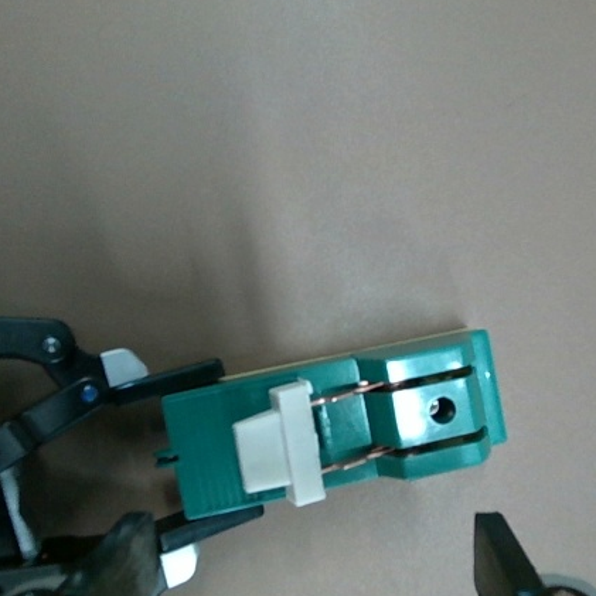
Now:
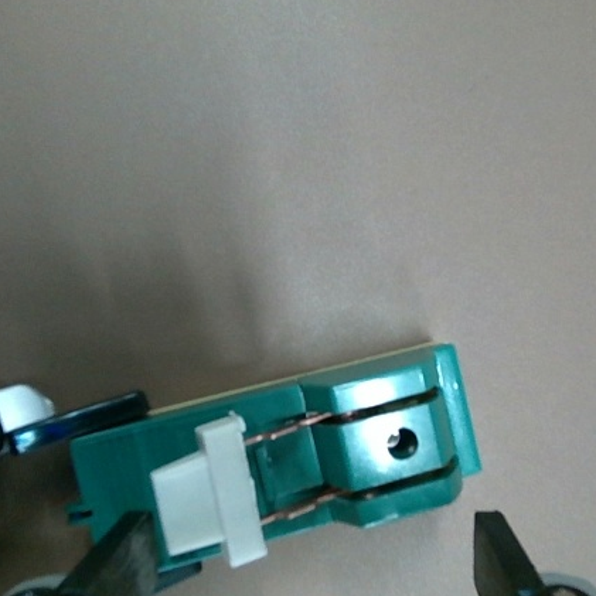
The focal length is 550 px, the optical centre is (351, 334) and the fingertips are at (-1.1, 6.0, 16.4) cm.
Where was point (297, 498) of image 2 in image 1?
[350, 454]
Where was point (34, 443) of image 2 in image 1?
[132, 398]
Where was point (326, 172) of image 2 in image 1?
[378, 175]
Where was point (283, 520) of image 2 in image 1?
[339, 471]
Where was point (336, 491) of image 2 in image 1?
[383, 450]
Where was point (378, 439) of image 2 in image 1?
[421, 406]
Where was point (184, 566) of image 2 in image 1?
[250, 508]
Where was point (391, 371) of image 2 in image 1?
[434, 350]
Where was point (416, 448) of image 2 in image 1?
[454, 414]
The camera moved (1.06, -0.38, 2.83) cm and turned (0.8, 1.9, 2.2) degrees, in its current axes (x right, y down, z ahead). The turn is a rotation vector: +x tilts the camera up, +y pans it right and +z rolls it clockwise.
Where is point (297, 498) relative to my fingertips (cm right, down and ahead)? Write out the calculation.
Same point in image 1: (350, 454)
Lens distortion: small
With the camera's turn undone = (350, 454) rotated by (-0.8, -1.9, -2.2) degrees = (336, 462)
Disparity in x = 336 − 297 = 39 px
Pixels from centre = 336 − 351 = -15 px
Depth = (focal length × move right − pixels from centre × move ahead) / disparity = (550 × 1.06 − (-15) × 2.83) / 39 = (583 − (-42.45)) / 39 = 625.45 / 39 = 16.0 cm
Right of the camera = (x − centre x) × depth / focal length = (297 − 351) × 16.0 / 550 = -1.6 cm
Down from the camera = (y − centre y) × depth / focal length = (498 − 334) × 16.0 / 550 = 4.8 cm
From the fingertips = (right, down, depth) − fingertips = (-1.6, 4.8, 16.0) − (-1.1, 6.0, 16.4) = (-0.5, -1.2, -0.4) cm
Would closing now pinch that exact spot? maybe
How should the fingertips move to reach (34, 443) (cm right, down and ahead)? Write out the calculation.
Same point in image 1: (132, 398)
Lens distortion: small
With the camera's turn undone = (132, 398) rotated by (-0.8, -1.9, -2.2) degrees = (113, 416)
Disparity in x = 113 − 34 = 79 px
Pixels from centre = 113 − 351 = -238 px
Depth = (focal length × move right − pixels from centre × move ahead) / disparity = (550 × 1.06 − (-238) × 2.83) / 79 = (583 − (-673.54)) / 79 = 1256.54 / 79 = 15.9 cm
Right of the camera = (x − centre x) × depth / focal length = (34 − 351) × 15.9 / 550 = -9.2 cm
Down from the camera = (y − centre y) × depth / focal length = (443 − 334) × 15.9 / 550 = 3.2 cm
From the fingertips = (right, down, depth) − fingertips = (-9.2, 3.2, 15.9) − (-1.1, 6.0, 16.4) = (-8.1, -2.8, -0.5) cm
Would closing now pinch that exact spot? no
